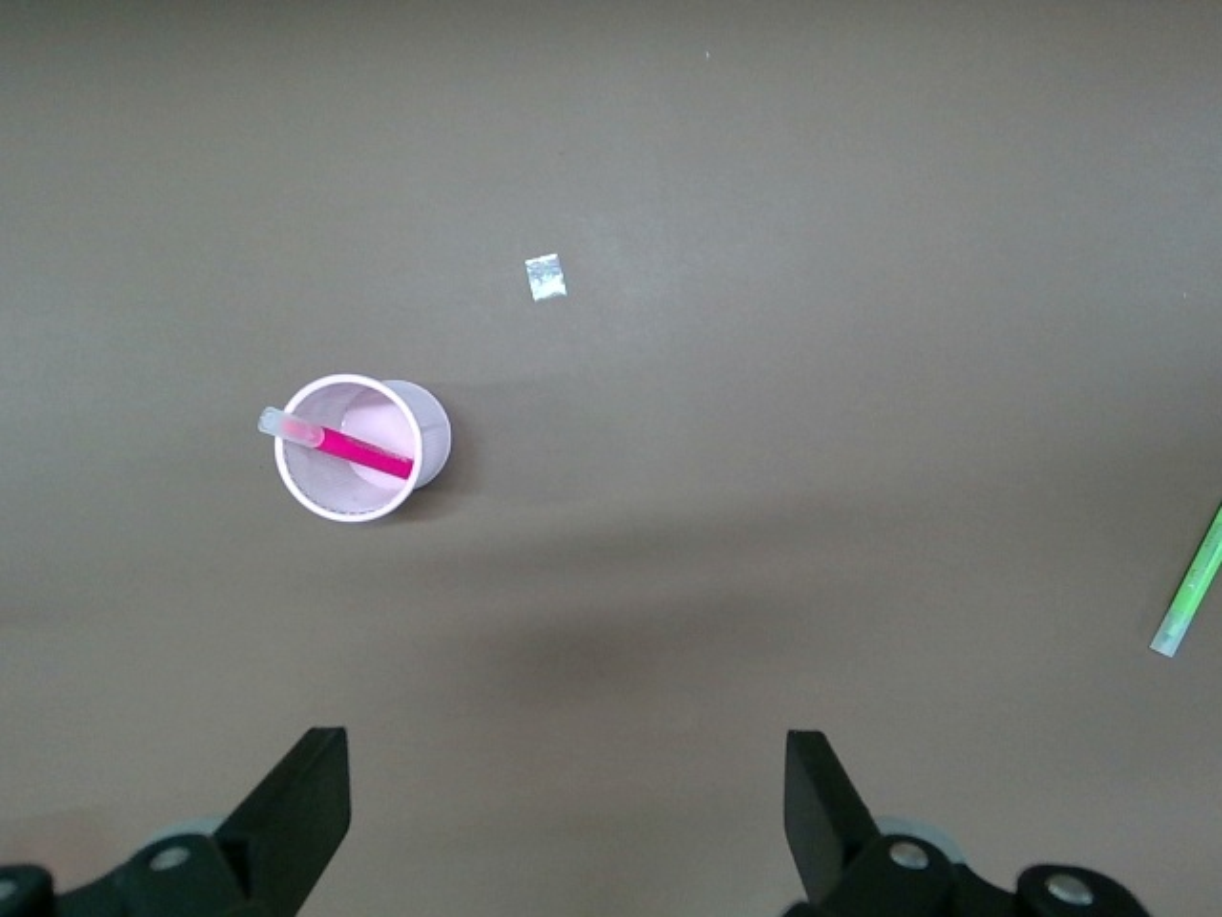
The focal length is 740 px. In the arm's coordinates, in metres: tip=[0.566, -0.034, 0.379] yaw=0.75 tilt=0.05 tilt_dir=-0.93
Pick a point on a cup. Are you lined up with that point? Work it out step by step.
Cup: pixel (405, 405)
Spot straight below the gripper: (606, 479)
Error right in the picture ~ -0.116 m
Error up in the picture ~ 0.062 m
Picture right, in the arm's axes = (cos(yaw), sin(yaw)) = (cos(0.75), sin(0.75)) = (0.732, 0.682)
Picture up, in the arm's axes = (-sin(yaw), cos(yaw)) = (-0.682, 0.732)
Move = error right * picture right + error up * picture up = -0.116 * (0.732, 0.682) + 0.062 * (-0.682, 0.732) = (-0.127, -0.034) m
Goal = tip + move = (0.566, -0.034) + (-0.127, -0.034) = (0.439, -0.068) m
Distance to move = sqrt((-0.127)**2 + (-0.034)**2) = 0.131 m
Lined up (within 0.02 m)? 0.131 >= 0.02, so no
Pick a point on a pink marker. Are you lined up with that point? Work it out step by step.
Pink marker: pixel (281, 425)
Spot straight below the gripper: (606, 479)
Error right in the picture ~ -0.186 m
Error up in the picture ~ 0.053 m
Picture right, in the arm's axes = (cos(yaw), sin(yaw)) = (cos(0.75), sin(0.75)) = (0.732, 0.682)
Picture up, in the arm's axes = (-sin(yaw), cos(yaw)) = (-0.682, 0.732)
Move = error right * picture right + error up * picture up = -0.186 * (0.732, 0.682) + 0.053 * (-0.682, 0.732) = (-0.172, -0.088) m
Goal = tip + move = (0.566, -0.034) + (-0.172, -0.088) = (0.394, -0.122) m
Distance to move = sqrt((-0.172)**2 + (-0.088)**2) = 0.193 m
Lined up (within 0.02 m)? 0.193 >= 0.02, so no
